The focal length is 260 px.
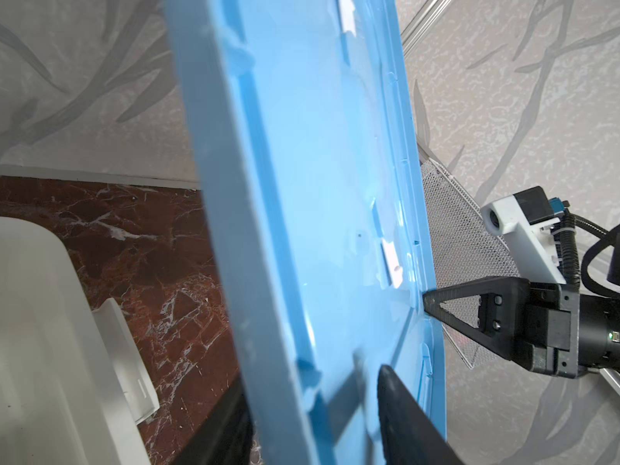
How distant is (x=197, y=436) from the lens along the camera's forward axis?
0.214ft

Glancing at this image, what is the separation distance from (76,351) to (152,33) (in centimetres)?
39.3

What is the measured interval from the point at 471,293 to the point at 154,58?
510 millimetres

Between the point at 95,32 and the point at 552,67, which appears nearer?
the point at 95,32

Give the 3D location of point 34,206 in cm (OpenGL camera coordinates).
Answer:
(-37.9, 3.4, -36.9)

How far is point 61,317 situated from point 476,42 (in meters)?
0.77

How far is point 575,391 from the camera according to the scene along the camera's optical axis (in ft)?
1.57

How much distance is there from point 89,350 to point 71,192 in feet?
1.12

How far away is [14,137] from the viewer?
1.241 ft

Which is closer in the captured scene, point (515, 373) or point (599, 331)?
point (599, 331)

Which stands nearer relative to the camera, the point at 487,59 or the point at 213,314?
the point at 213,314

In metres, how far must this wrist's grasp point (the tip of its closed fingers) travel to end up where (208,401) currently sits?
0.35

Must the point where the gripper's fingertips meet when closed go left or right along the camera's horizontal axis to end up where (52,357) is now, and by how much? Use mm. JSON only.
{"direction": "left", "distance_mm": 199}

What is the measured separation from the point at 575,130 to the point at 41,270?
768 millimetres

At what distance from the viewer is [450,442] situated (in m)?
0.62

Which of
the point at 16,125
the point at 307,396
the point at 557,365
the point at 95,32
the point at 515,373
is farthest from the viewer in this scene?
the point at 515,373

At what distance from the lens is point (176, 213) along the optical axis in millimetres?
513

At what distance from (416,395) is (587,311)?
16.7 cm

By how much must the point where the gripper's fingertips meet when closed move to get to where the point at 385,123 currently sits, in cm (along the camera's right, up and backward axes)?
(6.1, 13.5, -11.9)

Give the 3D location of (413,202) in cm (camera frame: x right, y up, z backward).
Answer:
(9.8, 2.7, -24.5)

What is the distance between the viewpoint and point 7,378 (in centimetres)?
26.6

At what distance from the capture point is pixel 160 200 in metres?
0.51

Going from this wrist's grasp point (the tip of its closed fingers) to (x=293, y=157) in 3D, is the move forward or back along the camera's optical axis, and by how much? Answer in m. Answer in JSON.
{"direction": "back", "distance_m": 0.028}

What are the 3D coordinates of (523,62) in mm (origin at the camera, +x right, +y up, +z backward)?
(422, 315, -502)

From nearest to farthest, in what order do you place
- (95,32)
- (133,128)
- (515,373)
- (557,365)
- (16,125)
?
1. (557,365)
2. (95,32)
3. (16,125)
4. (133,128)
5. (515,373)

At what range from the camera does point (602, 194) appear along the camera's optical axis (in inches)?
17.82

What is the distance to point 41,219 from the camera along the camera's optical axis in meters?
0.36
